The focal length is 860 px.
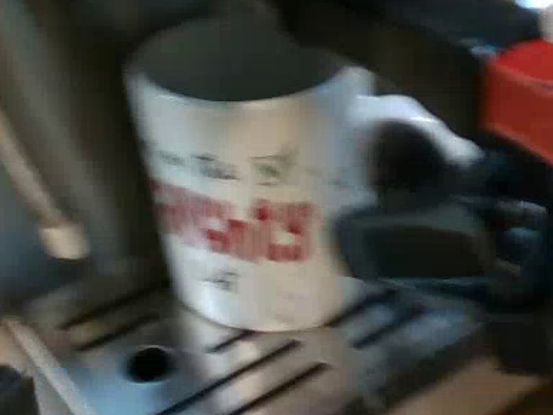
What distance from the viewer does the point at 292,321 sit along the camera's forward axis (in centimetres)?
31.9

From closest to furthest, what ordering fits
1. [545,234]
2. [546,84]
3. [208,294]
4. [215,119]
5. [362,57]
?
[546,84] → [362,57] → [545,234] → [215,119] → [208,294]

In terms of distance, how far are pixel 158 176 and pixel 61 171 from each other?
0.042 meters

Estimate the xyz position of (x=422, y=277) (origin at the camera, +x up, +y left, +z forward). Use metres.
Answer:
(-0.021, -0.043, 0.255)

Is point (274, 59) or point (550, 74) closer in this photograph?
point (550, 74)

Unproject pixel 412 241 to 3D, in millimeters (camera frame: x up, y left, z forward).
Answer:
(-10, -40, 251)

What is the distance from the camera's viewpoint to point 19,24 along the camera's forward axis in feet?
0.967

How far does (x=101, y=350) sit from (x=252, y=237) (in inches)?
2.96

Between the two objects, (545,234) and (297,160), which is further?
(297,160)

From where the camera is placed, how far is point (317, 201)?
11.59 inches

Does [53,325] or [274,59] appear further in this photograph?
[53,325]

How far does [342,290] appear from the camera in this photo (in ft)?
1.060

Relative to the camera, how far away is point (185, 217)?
305mm

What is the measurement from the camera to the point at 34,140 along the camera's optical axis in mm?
315

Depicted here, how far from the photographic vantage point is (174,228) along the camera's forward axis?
314 mm

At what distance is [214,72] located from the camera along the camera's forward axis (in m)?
0.288

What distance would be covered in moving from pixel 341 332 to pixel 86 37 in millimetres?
140

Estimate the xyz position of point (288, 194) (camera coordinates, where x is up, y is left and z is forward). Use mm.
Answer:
(4, -4, 289)

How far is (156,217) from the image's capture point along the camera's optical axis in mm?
357

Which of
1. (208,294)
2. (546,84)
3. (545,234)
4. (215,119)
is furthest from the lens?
(208,294)

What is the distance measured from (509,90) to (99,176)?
7.83 inches

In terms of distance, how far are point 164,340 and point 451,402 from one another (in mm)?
108

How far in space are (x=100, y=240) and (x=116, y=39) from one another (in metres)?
0.081
